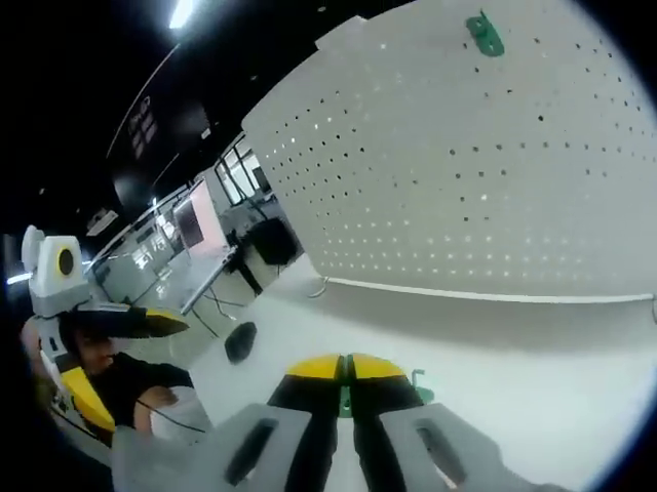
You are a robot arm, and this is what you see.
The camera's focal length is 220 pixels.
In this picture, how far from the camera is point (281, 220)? It's roughly 250.7 cm from the lens.
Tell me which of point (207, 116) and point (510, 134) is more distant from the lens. The more distant is point (207, 116).
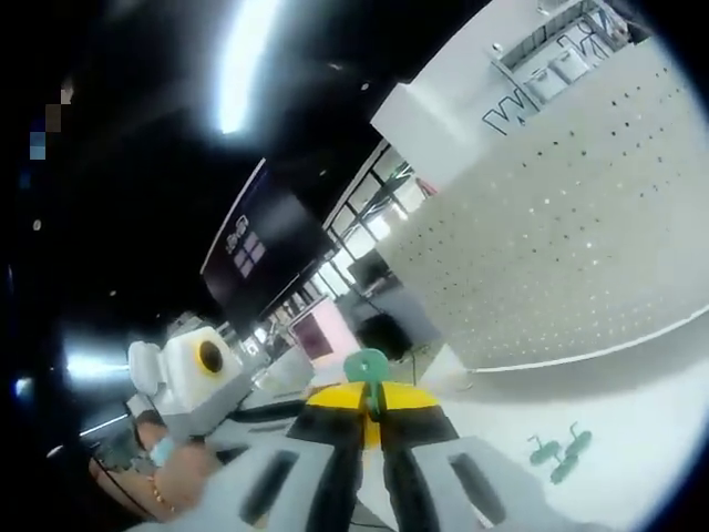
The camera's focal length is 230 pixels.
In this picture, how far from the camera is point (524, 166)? It's roughly 21.1 cm from the lens.
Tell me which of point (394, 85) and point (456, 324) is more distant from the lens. The more distant is point (394, 85).
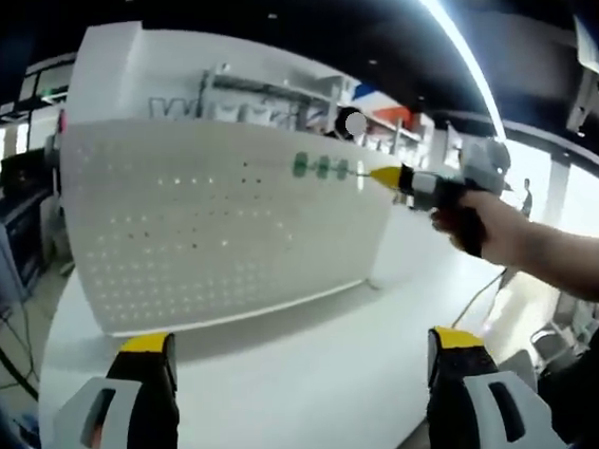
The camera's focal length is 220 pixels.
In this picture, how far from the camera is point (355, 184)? It's roughly 47.6 cm from the lens.
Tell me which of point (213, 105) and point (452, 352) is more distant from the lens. The more distant is point (213, 105).
